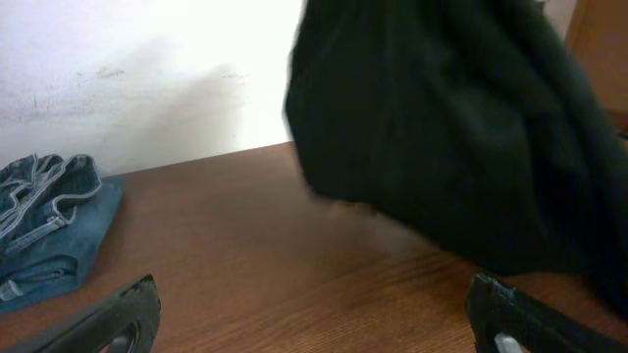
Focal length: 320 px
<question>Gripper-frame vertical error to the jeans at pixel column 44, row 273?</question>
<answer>15.3 centimeters down</answer>
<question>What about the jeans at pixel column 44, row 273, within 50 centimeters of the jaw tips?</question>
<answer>yes</answer>
